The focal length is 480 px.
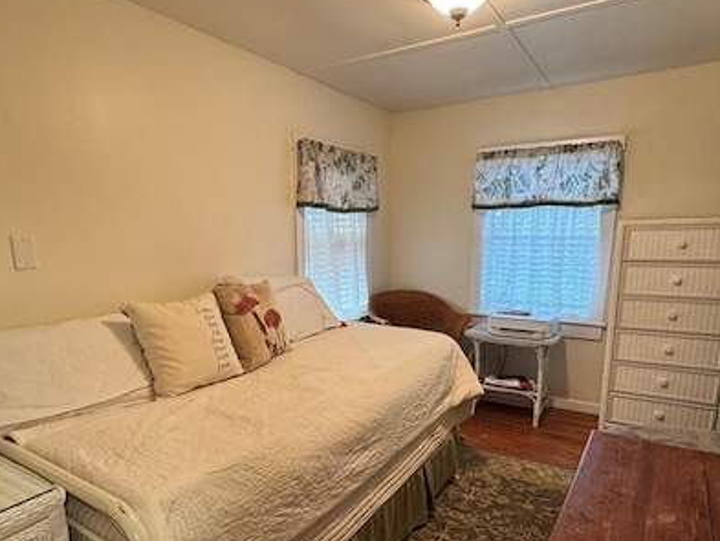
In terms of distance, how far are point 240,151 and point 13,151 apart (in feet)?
3.82

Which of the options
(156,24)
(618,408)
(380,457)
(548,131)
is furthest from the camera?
(548,131)

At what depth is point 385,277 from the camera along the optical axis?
421cm

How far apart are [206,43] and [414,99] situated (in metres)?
1.72

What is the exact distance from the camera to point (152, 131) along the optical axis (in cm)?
226

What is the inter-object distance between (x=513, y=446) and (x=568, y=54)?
2.32m

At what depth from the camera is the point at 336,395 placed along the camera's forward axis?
1.74 metres

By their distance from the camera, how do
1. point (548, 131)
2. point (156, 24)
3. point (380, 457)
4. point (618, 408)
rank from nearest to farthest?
point (380, 457) < point (156, 24) < point (618, 408) < point (548, 131)

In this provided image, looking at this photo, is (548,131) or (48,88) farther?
(548,131)

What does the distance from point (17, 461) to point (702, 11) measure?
3.22 m

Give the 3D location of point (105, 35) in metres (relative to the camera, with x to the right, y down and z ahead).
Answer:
(-1.06, -0.95, 2.07)

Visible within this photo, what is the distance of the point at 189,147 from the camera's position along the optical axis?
7.99ft

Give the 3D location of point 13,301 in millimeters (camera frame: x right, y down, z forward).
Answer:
(-1296, 125, 1738)

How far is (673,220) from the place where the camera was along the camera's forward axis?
9.12 ft

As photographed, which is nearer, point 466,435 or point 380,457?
point 380,457

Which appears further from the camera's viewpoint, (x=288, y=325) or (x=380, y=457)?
(x=288, y=325)

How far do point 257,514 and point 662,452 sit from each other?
60.4 inches

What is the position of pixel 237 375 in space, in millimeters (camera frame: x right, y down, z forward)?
(-529, 457, 1985)

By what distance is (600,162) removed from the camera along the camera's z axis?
3.34 meters

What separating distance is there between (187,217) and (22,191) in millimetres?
752

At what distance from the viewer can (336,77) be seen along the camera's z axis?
127 inches

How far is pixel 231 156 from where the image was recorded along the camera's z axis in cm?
268

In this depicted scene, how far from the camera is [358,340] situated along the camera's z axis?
103 inches
